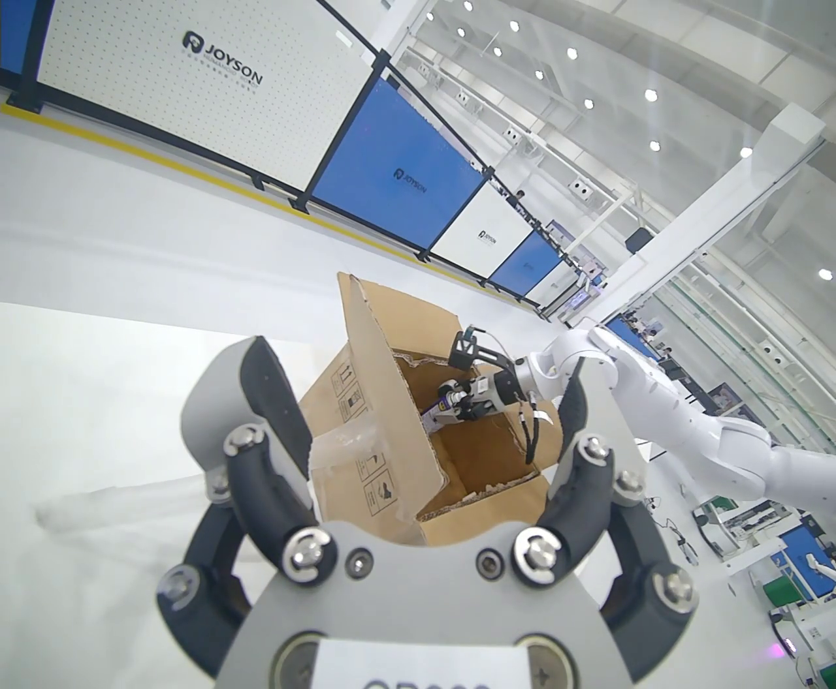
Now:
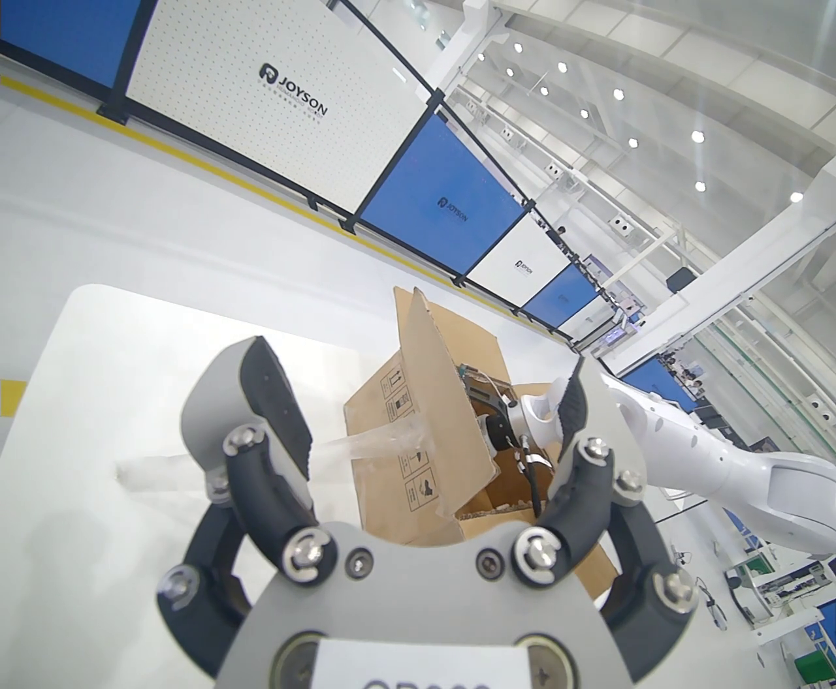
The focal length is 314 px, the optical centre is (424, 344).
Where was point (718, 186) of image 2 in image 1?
[671, 145]
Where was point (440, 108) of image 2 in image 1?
[389, 73]
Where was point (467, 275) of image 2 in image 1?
[431, 249]
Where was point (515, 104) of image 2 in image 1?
[469, 66]
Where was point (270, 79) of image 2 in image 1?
[196, 48]
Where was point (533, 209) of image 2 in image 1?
[492, 176]
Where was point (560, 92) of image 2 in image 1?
[513, 52]
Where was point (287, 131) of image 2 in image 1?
[220, 104]
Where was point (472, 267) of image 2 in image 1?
[435, 241]
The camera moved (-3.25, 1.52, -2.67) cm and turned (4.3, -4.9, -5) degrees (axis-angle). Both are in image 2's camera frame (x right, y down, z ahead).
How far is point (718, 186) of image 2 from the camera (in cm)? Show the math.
Match in image 1: (671, 145)
Lens distortion: too large to triangulate
Estimated depth ≈ 486.4 cm
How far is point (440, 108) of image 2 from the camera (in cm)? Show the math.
Match in image 1: (389, 73)
Lens distortion: too large to triangulate
Estimated depth ≈ 204.8 cm
